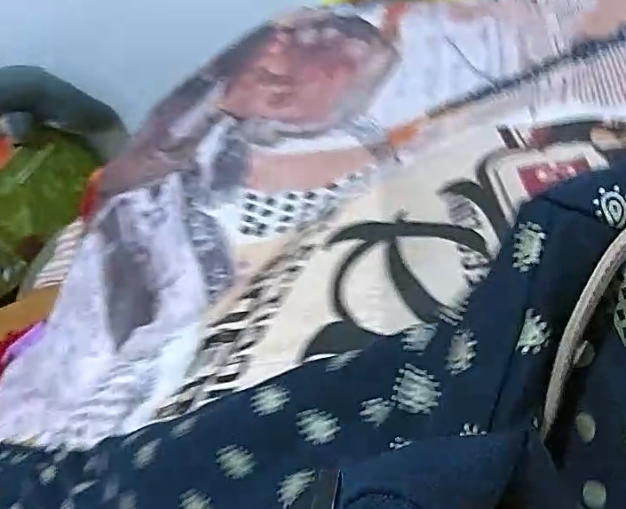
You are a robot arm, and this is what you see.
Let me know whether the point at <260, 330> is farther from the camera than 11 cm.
Yes.
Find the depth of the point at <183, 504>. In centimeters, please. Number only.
18.2
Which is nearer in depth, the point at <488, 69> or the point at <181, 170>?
point at <488, 69>
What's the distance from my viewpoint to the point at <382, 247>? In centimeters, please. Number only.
26.4
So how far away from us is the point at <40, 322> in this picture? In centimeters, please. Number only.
69.5
